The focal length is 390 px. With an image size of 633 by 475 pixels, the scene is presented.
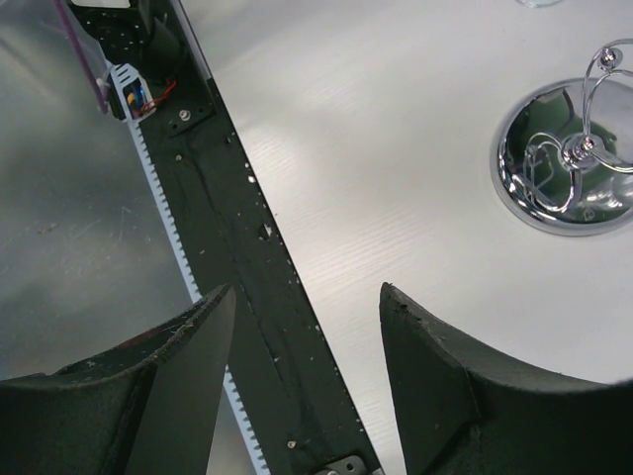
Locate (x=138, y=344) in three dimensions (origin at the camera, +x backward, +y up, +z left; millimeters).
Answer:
(-88, -24, 41)

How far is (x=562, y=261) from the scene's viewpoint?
0.360 metres

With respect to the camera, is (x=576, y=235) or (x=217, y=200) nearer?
(x=576, y=235)

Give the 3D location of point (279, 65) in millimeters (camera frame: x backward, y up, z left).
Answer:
(-457, 207, 44)

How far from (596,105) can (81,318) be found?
2.027 feet

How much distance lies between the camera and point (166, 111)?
0.482 metres

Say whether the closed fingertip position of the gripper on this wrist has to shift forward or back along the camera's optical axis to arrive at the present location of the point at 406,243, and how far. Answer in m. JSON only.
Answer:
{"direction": "forward", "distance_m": 0.249}

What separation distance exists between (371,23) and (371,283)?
0.290 m

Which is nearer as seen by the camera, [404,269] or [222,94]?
[404,269]

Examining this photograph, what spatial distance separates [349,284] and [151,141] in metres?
0.308

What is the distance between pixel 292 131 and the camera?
444mm

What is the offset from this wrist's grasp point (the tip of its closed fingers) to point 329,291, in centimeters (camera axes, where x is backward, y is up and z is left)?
(-26.5, -3.4, -1.8)

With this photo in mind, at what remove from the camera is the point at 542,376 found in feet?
0.228

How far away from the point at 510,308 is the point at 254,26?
0.431 metres

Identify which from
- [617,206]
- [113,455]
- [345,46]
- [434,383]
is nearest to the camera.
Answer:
[113,455]

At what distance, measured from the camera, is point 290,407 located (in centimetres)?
40.9

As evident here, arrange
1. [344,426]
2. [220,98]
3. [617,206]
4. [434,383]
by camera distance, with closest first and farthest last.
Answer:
[434,383] < [617,206] < [344,426] < [220,98]

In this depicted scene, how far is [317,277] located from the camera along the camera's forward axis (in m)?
0.418

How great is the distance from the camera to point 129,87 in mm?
509

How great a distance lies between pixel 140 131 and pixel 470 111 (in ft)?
1.297

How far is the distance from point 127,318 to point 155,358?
44.5cm

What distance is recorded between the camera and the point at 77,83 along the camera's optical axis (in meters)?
0.535

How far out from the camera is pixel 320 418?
40.0 centimetres

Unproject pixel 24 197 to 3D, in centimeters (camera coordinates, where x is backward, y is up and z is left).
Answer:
(-53.6, 6.1, 40.9)

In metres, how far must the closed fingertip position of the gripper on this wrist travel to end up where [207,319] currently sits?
0.048

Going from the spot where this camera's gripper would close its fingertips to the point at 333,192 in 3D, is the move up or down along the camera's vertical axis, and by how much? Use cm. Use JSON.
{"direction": "up", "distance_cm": 7.3}

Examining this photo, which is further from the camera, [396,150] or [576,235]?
[396,150]
